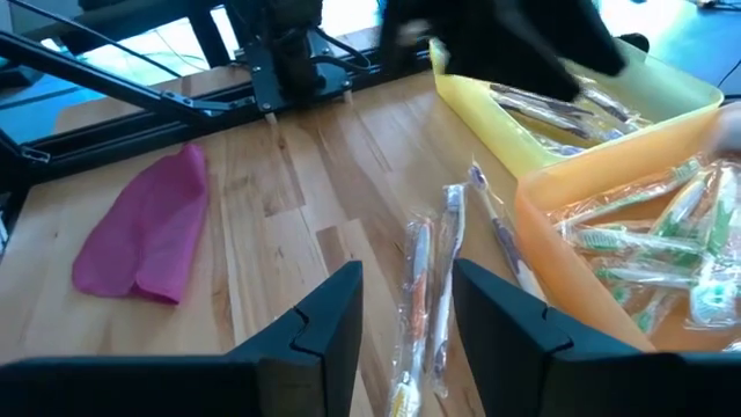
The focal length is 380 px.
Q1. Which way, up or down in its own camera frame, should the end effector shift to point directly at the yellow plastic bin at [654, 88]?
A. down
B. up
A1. B

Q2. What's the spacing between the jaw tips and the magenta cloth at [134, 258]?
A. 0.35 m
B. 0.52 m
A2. A

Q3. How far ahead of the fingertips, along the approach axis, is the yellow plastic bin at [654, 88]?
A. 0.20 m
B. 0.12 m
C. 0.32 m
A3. C

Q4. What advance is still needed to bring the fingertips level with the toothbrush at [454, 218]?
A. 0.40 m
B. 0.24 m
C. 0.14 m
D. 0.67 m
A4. B

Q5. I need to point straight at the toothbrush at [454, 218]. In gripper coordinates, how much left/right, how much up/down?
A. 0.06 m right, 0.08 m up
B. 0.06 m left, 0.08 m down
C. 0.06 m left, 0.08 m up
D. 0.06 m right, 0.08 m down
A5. D

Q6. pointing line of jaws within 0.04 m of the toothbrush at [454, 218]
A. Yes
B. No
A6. B

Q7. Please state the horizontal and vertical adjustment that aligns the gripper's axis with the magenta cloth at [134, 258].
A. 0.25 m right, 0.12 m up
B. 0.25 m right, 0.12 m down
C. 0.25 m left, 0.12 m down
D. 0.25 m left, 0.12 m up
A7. C

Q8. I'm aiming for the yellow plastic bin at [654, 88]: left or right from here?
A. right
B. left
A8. A

